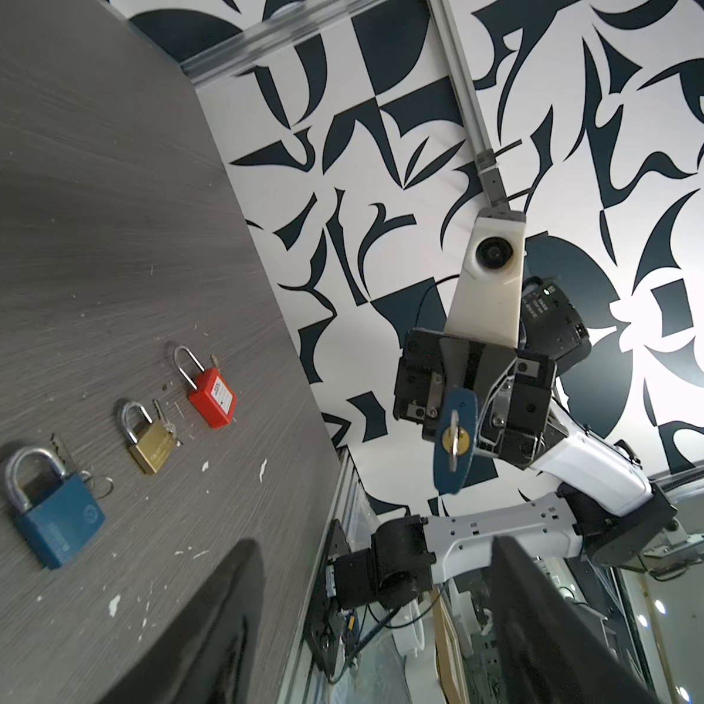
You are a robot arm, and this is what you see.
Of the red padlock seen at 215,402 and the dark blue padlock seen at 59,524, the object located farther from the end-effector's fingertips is the red padlock.
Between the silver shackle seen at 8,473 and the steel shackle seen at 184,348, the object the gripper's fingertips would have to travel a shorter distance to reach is the silver shackle.
